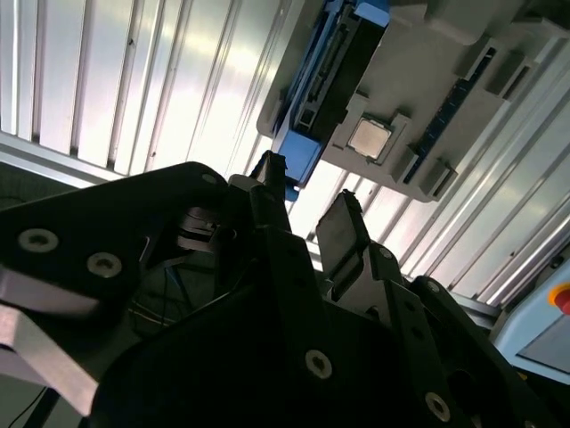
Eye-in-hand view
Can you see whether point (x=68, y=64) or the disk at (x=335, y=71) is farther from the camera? point (x=68, y=64)
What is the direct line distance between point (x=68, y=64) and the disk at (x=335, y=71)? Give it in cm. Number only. 28.5
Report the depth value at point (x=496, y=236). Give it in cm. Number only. 42.0
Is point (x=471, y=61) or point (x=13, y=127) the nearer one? point (x=471, y=61)
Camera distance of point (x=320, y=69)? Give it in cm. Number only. 18.6
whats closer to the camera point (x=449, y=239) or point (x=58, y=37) point (x=58, y=37)
